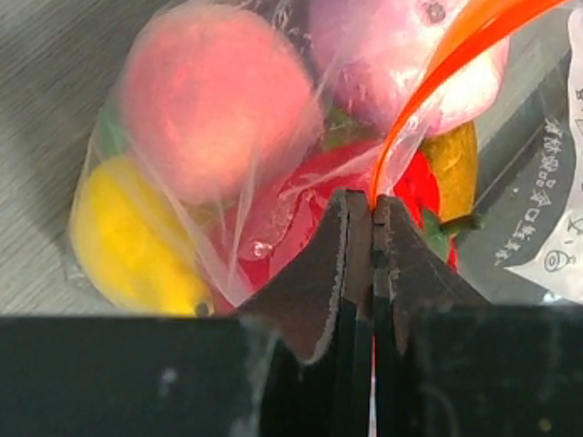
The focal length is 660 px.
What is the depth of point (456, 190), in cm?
27.4
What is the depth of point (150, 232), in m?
0.247
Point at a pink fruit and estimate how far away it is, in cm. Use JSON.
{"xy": [220, 111], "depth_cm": 21.7}
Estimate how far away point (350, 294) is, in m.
0.087
